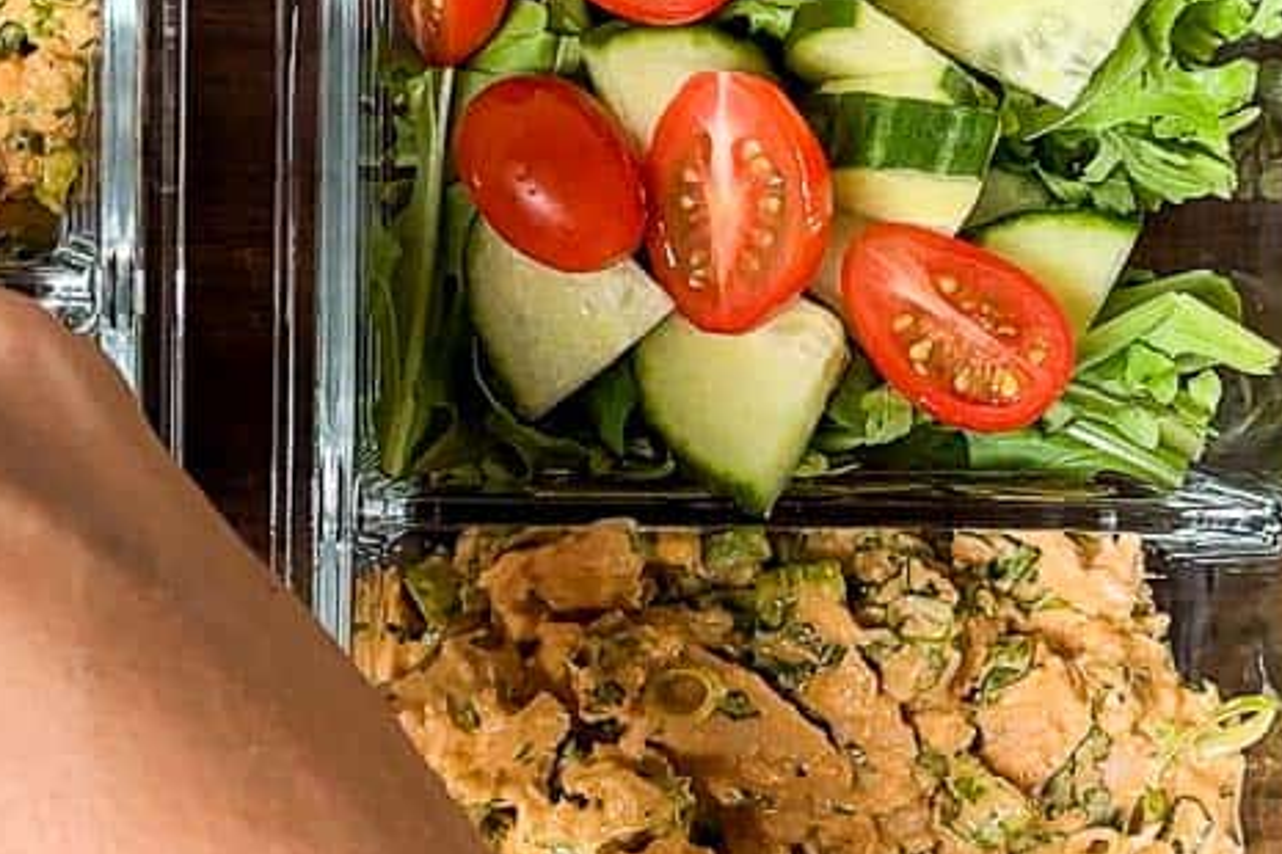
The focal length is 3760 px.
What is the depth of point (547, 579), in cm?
51.5
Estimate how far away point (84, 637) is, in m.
0.396
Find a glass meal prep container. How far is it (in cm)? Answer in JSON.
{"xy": [1203, 538], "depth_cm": 52.5}
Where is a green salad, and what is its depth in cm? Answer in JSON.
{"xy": [817, 130], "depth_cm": 51.9}
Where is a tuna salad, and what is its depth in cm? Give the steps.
Pixel: (825, 756)
Opposite edges: (368, 676), (1236, 822)
Size in pixels = √((1236 - 368)² + (822 - 676)²) = 880 px
Physical size ≈ 12.1 cm
Depth = focal length × physical size / size in pixels = 3760 × 12.1 / 880 = 51.7 cm
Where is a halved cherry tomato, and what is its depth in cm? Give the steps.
Pixel: (734, 199)
Opposite edges: (731, 73), (734, 329)
Size in pixels = √((734 - 731)² + (329 - 73)²) = 256 px
Physical size ≈ 3.5 cm
Depth = focal length × physical size / size in pixels = 3760 × 3.5 / 256 = 51.4 cm
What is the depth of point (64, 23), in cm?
50.4
